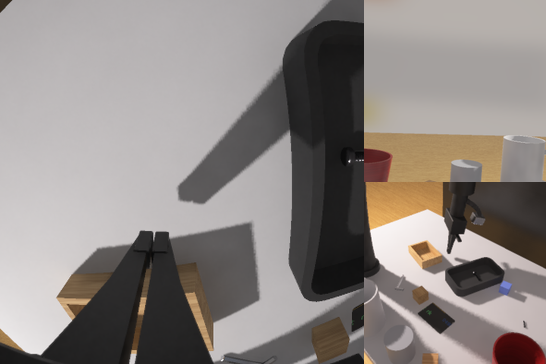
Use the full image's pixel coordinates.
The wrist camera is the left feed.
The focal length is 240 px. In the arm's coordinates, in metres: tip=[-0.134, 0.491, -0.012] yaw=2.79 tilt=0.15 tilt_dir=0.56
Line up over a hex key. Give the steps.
Hex key: at (248, 362)
Spot straight below the gripper: (159, 224)
Error right in the image ≈ 0.098 m
Error up in the image ≈ -0.173 m
Image right, in the arm's axes = (cos(yaw), sin(yaw)) = (cos(2.79), sin(2.79)) = (-0.939, 0.344)
Image up, in the arm's axes = (-sin(yaw), cos(yaw)) = (-0.344, -0.939)
Move = error right · image right + error up · image up = 0.098 · (-0.939, 0.344) + (-0.173) · (-0.344, -0.939) = (-0.033, 0.196) m
Target = tip + move = (-0.134, 0.491) + (-0.033, 0.196) = (-0.167, 0.687) m
Length of the move = √((-0.033)² + 0.196²) = 0.199 m
Lined up before moving (within 0.02 m)? 0.199 ≥ 0.02, so no
